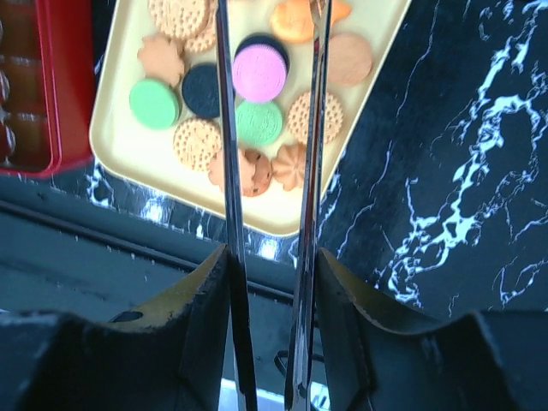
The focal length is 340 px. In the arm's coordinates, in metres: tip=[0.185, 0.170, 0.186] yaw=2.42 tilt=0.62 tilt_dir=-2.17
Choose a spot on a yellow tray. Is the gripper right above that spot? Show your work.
Yellow tray: pixel (138, 154)
Spot straight below the gripper: (291, 184)
Gap right in the picture ≈ -0.146 m
Gap up in the picture ≈ 0.028 m
Picture right, in the arm's axes = (cos(yaw), sin(yaw)) = (cos(2.42), sin(2.42)) = (-0.751, 0.661)
Picture up, in the arm's axes = (-sin(yaw), cos(yaw)) = (-0.661, -0.751)
Move = gap right · picture right + gap up · picture up = -0.146 · (-0.751, 0.661) + 0.028 · (-0.661, -0.751) = (0.091, -0.118) m
Target = tip + move = (0.185, 0.170) + (0.091, -0.118) = (0.276, 0.052) m
Length of the move = √(0.091² + (-0.118)²) = 0.149 m
Lined up (within 0.02 m)? 0.149 ≥ 0.02, so no
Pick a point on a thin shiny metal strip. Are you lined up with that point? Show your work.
Thin shiny metal strip: pixel (244, 367)
Spot straight below the gripper: (291, 184)
Gap right in the picture ≈ -0.008 m
Gap up in the picture ≈ -0.032 m
Picture right, in the arm's axes = (cos(yaw), sin(yaw)) = (cos(2.42), sin(2.42)) = (-0.751, 0.661)
Picture up, in the arm's axes = (-sin(yaw), cos(yaw)) = (-0.661, -0.751)
Move = gap right · picture right + gap up · picture up = -0.008 · (-0.751, 0.661) + (-0.032) · (-0.661, -0.751) = (0.027, 0.019) m
Target = tip + move = (0.185, 0.170) + (0.027, 0.019) = (0.212, 0.189) m
Length of the move = √(0.027² + 0.019²) = 0.033 m
Lined up (within 0.02 m)? 0.033 ≥ 0.02, so no
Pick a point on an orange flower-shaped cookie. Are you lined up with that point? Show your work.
Orange flower-shaped cookie: pixel (158, 55)
Spot straight below the gripper: (291, 184)
Gap right in the picture ≈ -0.108 m
Gap up in the picture ≈ 0.111 m
Picture right, in the arm's axes = (cos(yaw), sin(yaw)) = (cos(2.42), sin(2.42)) = (-0.751, 0.661)
Picture up, in the arm's axes = (-sin(yaw), cos(yaw)) = (-0.661, -0.751)
Move = gap right · picture right + gap up · picture up = -0.108 · (-0.751, 0.661) + 0.111 · (-0.661, -0.751) = (0.008, -0.155) m
Target = tip + move = (0.185, 0.170) + (0.008, -0.155) = (0.193, 0.015) m
Length of the move = √(0.008² + (-0.155)²) = 0.155 m
Lined up (within 0.02 m)? 0.155 ≥ 0.02, so no
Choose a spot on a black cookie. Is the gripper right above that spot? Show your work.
Black cookie: pixel (200, 81)
Spot straight below the gripper: (291, 184)
Gap right in the picture ≈ -0.076 m
Gap up in the picture ≈ 0.091 m
Picture right, in the arm's axes = (cos(yaw), sin(yaw)) = (cos(2.42), sin(2.42)) = (-0.751, 0.661)
Picture up, in the arm's axes = (-sin(yaw), cos(yaw)) = (-0.661, -0.751)
Move = gap right · picture right + gap up · picture up = -0.076 · (-0.751, 0.661) + 0.091 · (-0.661, -0.751) = (-0.003, -0.119) m
Target = tip + move = (0.185, 0.170) + (-0.003, -0.119) = (0.182, 0.051) m
Length of the move = √((-0.003)² + (-0.119)²) = 0.119 m
Lined up (within 0.02 m)? 0.119 ≥ 0.02, so no
